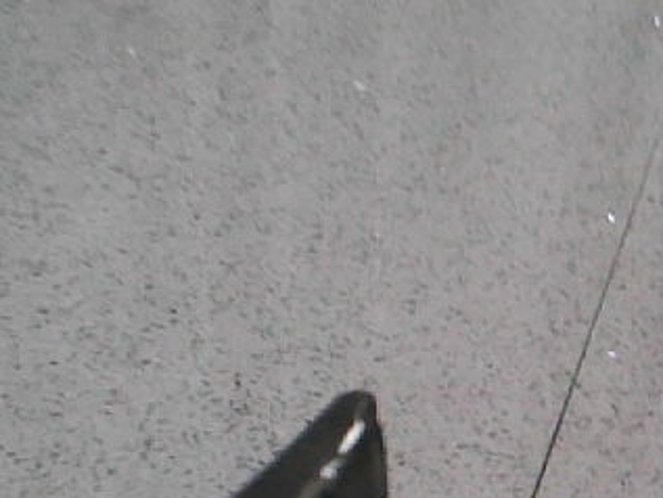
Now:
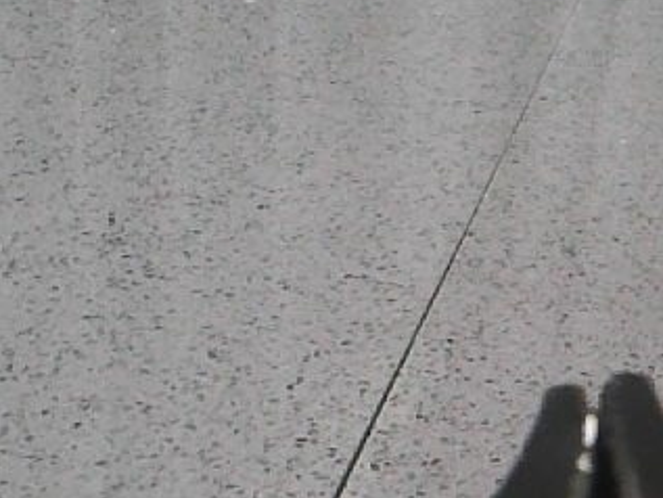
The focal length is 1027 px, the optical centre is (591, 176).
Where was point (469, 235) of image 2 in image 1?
[577, 387]
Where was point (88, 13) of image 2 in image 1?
[205, 113]
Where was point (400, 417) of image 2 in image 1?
out of view
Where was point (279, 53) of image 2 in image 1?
[389, 154]
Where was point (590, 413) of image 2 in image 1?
on the gripper
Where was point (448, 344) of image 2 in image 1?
out of view
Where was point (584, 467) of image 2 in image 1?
on the gripper
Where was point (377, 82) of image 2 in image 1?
[485, 187]
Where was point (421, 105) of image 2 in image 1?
[528, 216]
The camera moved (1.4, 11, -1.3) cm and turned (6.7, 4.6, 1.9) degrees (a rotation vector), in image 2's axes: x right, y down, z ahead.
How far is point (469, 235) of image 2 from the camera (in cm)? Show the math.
In image 1: (577, 387)
Lens distortion: small
Corrected for the turn = (577, 387) rotated by (-6.7, -4.6, -1.9) degrees = (502, 519)
Disparity in y = 519 - 235 = 284 px
Pixels from centre = 519 - 176 = 343 px
Depth = (focal length * move down - pixels from centre * move ahead) / disparity = (1027 * 11 - 343 * (-1.3)) / 284 = (11297 - (-445.9)) / 284 = 11742.9 / 284 = 41.3 cm
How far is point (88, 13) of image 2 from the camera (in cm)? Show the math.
In image 1: (205, 113)
Lens distortion: small
Corrected for the turn = (205, 113) rotated by (-6.7, -4.6, -1.9) degrees = (108, 248)
Disparity in y = 248 - 13 = 235 px
Pixels from centre = 248 - 176 = 72 px
Depth = (focal length * move down - pixels from centre * move ahead) / disparity = (1027 * 11 - 72 * (-1.3)) / 235 = (11297 - (-93.6)) / 235 = 11390.6 / 235 = 48.5 cm
